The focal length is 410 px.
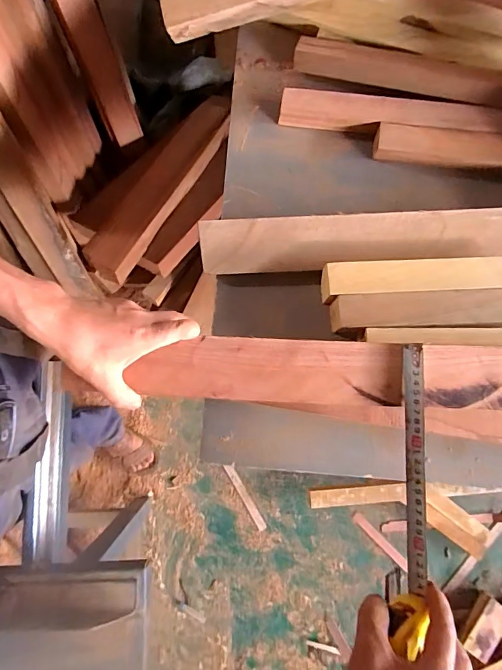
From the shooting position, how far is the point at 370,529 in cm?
128.3

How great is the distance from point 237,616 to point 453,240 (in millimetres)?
1194

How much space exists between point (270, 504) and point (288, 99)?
1093mm

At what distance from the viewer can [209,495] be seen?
127.4 centimetres

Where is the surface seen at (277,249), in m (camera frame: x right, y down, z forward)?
(0.033, -0.114, 0.530)

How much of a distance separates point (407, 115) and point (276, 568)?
1209 mm

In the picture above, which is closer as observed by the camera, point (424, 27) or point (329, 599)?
point (424, 27)

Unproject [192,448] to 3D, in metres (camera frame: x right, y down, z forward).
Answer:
(-0.182, 0.339, 1.289)

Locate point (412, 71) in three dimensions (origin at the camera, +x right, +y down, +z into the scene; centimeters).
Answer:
(22.7, -37.4, 56.0)

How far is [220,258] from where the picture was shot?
532mm

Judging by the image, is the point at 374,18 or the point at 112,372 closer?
the point at 112,372

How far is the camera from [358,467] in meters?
0.525

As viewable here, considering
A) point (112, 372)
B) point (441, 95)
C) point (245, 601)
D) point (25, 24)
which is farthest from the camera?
point (245, 601)

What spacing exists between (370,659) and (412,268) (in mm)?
389

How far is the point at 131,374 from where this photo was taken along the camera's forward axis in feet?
1.464

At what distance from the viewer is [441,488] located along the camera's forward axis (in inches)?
48.86

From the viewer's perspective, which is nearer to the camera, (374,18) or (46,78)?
(374,18)

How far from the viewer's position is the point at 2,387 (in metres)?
0.426

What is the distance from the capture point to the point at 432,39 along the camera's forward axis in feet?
1.845

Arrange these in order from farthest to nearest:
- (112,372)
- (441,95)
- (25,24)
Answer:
(25,24), (441,95), (112,372)

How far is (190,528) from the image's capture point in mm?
1259

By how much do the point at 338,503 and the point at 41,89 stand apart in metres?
1.217

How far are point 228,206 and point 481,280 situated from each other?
0.337 metres
